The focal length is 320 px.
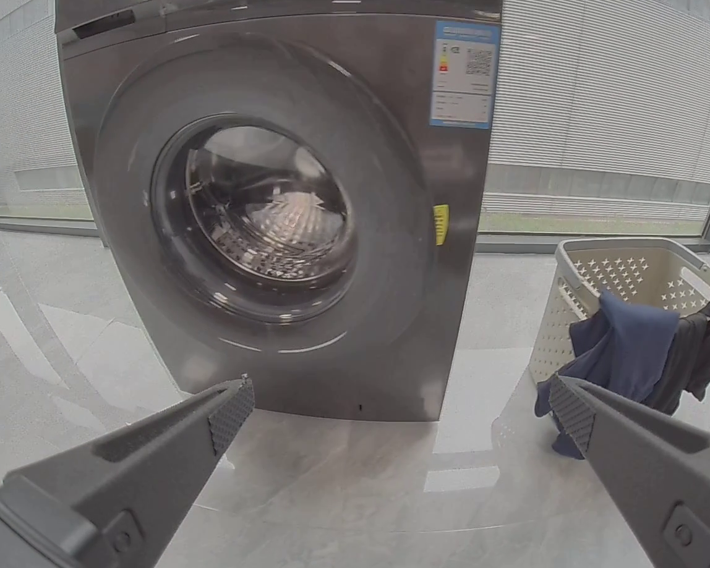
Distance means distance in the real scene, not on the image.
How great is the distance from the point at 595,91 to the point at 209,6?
1.237 meters

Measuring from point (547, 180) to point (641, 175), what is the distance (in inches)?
18.38

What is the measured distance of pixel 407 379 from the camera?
22.16 inches

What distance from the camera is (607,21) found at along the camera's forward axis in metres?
0.661

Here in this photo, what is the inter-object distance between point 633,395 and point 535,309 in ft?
1.745

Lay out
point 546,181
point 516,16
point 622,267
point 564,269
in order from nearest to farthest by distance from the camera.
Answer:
point 564,269 < point 622,267 < point 516,16 < point 546,181

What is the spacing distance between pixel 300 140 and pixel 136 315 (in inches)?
36.67

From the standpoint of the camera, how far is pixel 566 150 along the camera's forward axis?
978 mm

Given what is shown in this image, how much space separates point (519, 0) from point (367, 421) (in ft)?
4.210

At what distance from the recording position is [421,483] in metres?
0.565

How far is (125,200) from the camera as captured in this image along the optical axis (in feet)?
1.271

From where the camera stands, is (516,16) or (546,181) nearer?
(516,16)

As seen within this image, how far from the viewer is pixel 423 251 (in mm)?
352

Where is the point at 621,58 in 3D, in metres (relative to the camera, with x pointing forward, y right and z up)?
(0.727, 0.949, 0.774)

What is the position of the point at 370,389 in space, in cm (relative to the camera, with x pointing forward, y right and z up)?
(59.2, 2.5, -19.5)

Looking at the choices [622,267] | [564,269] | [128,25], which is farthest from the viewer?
[622,267]

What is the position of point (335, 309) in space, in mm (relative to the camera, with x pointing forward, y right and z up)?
(445, -27, -35)

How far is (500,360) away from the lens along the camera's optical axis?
2.563ft

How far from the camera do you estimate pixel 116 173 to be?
36.0 centimetres

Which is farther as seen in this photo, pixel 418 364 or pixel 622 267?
pixel 622 267

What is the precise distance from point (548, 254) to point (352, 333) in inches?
41.79

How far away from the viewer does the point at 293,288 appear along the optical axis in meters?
0.522

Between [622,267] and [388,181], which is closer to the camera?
[388,181]
